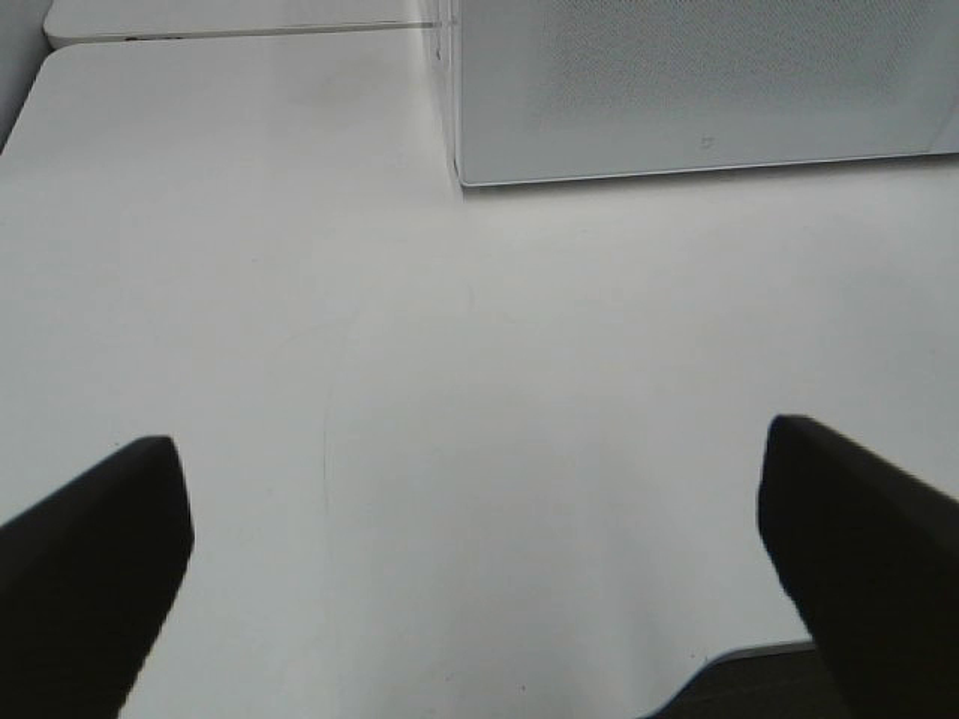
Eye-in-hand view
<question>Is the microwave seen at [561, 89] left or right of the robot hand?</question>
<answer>right</answer>
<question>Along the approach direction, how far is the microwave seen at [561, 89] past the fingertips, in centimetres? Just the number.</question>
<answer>40.3</answer>
